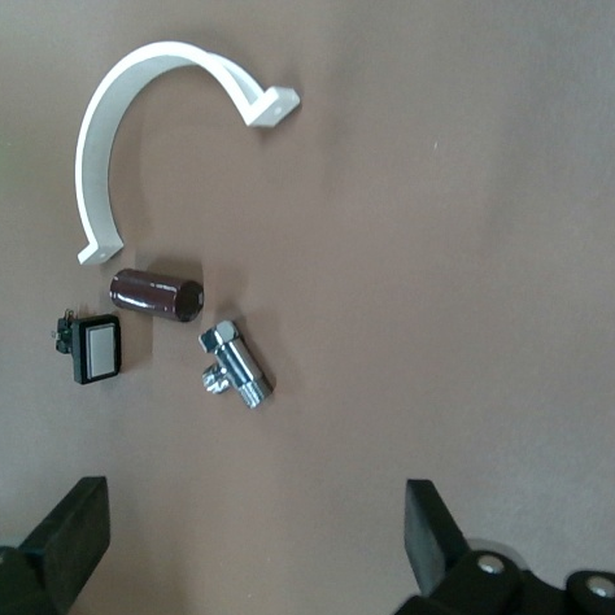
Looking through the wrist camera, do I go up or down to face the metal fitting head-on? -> Up.
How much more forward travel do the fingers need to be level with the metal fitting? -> 16.4 cm.
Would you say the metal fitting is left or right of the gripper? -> Left.
